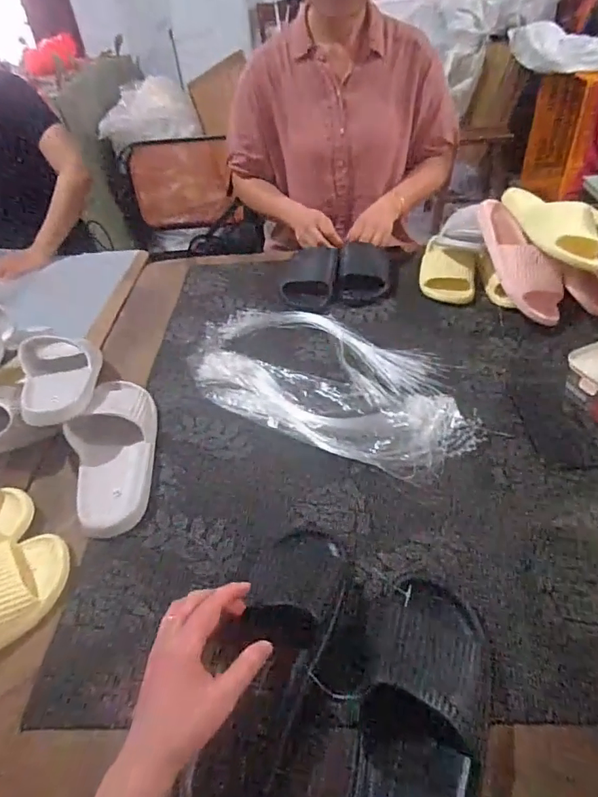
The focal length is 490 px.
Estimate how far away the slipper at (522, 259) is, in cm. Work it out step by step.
Edge pixels: (478, 222), (559, 311)
Physical span across the view ≈ 21.1 cm
Apparent span = sqrt((559 - 478)^2 + (311 - 222)^2) = 120 px
Depth = focal length * physical span / apparent span = 490 * 21.1 / 120 = 86.2 cm
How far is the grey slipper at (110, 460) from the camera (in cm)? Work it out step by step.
Edge pixels: (110, 382), (110, 538)
Physical span across the view ≈ 22.0 cm
Apparent span = 538 - 382 = 156 px
Depth = focal length * physical span / apparent span = 490 * 22.0 / 156 = 69.1 cm
